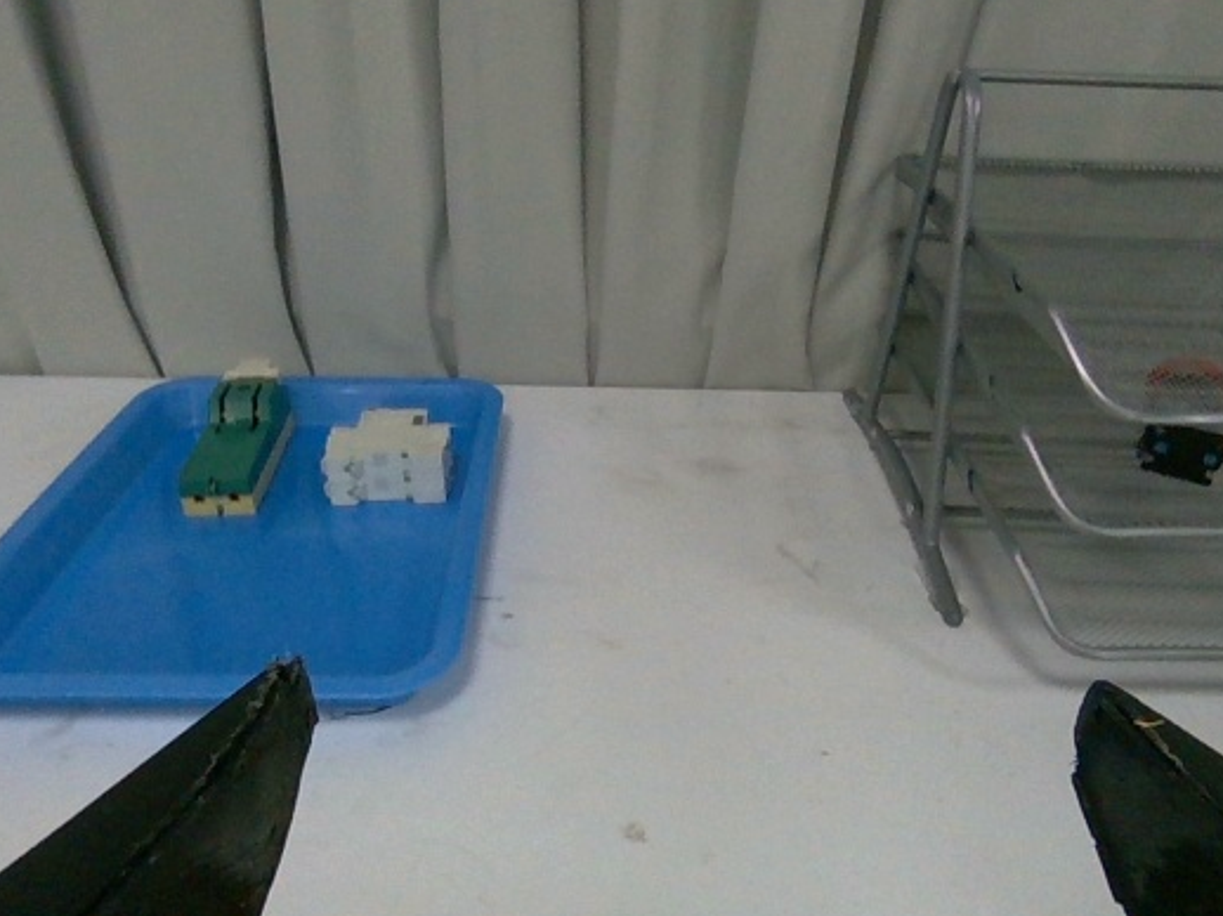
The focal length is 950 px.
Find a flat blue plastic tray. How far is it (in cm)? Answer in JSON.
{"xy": [100, 605], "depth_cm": 52.6}
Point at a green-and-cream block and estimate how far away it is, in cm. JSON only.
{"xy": [237, 445], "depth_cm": 61.4}
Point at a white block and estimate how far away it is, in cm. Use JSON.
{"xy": [388, 461], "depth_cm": 59.5}
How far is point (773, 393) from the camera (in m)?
0.761
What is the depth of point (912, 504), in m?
0.599
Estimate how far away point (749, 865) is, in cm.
38.5
